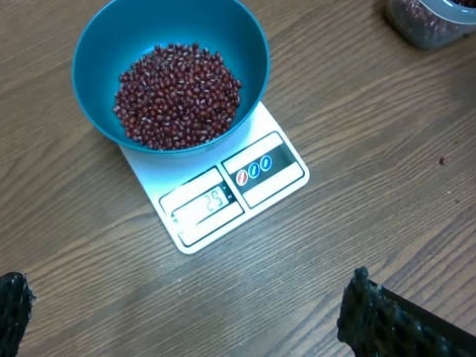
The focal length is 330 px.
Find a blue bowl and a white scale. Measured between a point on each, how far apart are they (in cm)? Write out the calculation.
Blue bowl: pixel (147, 19), depth ≈ 32.4 cm
White scale: pixel (213, 188), depth ≈ 32.7 cm
Difference across the image ≈ 17.9 cm
Depth difference = 32.7 − 32.4 = 0.3 cm
Total distance = √(difference across the image² + depth difference²) = √(17.9² + 0.3²) = 17.9 cm
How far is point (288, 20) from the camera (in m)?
0.404
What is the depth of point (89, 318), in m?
0.317
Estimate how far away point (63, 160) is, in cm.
36.6
